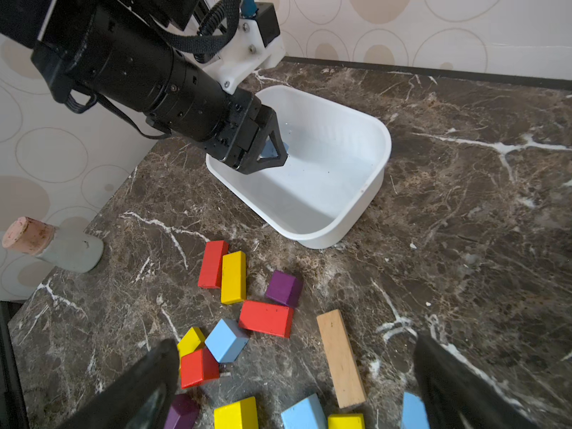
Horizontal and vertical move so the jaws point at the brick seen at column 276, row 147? left: 25 mm; up: 26 mm
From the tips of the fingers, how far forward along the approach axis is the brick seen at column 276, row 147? 221 mm
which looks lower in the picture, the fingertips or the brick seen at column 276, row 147 the fingertips
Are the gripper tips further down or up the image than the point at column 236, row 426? up
